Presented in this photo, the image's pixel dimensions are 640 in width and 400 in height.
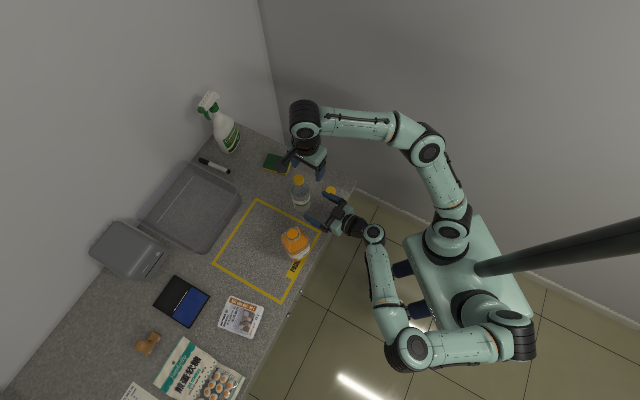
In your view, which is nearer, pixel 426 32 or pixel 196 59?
pixel 426 32

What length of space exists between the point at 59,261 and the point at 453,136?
139.4cm

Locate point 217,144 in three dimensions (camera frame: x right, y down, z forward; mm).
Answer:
(-417, -226, 1113)

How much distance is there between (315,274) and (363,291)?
0.33 meters

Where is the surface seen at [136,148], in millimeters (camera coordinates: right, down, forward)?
(-561, -157, 836)

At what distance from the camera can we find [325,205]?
1020mm

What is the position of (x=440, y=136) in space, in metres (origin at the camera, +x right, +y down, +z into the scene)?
(0.279, -0.147, 0.634)

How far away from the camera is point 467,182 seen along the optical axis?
1.31m

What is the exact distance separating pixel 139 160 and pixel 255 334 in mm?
659

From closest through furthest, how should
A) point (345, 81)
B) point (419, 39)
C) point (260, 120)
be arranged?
point (419, 39)
point (345, 81)
point (260, 120)

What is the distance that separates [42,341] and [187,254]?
479 millimetres

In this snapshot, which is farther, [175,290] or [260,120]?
[260,120]

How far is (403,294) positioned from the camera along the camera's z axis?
1771 mm

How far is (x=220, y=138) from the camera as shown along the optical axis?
997mm

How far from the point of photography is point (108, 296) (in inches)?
35.20

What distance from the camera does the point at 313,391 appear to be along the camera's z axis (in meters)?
1.57

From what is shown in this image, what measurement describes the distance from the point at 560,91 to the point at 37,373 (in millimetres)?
1736

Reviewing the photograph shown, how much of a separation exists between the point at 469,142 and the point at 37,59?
4.223ft

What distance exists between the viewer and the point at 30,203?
64.2 cm

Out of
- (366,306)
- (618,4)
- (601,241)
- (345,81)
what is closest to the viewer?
(601,241)

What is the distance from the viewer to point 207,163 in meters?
1.06

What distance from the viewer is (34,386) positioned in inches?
31.52
